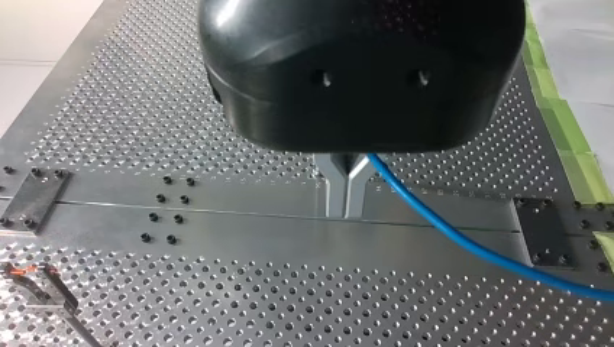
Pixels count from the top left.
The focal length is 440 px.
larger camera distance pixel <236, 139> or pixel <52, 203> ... Pixel <236, 139>.
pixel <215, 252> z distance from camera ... 510 millimeters.
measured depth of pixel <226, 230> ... 529 millimeters.
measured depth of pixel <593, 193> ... 577 millimeters.
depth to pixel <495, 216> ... 550 millimeters.
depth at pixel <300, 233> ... 529 millimeters.
